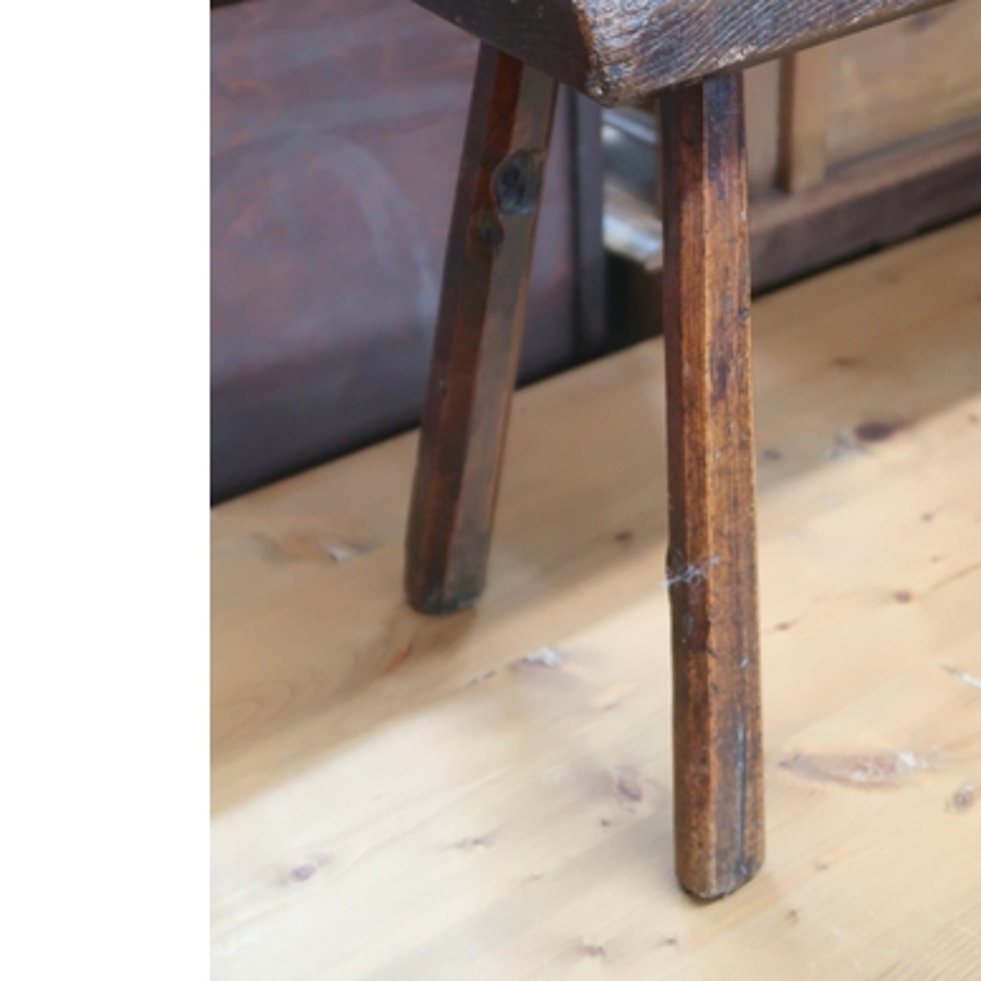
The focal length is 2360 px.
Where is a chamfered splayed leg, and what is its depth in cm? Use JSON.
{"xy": [709, 491], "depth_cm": 101.4}
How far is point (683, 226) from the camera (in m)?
0.980
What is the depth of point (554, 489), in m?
1.400
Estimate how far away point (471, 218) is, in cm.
115.0
